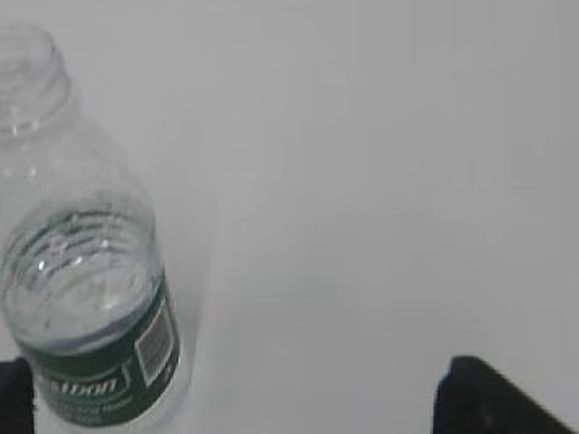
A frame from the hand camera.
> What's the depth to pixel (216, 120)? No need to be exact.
45 centimeters
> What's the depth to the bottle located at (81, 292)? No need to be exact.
25 centimeters
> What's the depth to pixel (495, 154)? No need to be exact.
42 centimeters
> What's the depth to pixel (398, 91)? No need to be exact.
46 centimeters
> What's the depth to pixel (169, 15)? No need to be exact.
51 centimeters
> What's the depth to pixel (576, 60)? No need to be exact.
47 centimeters
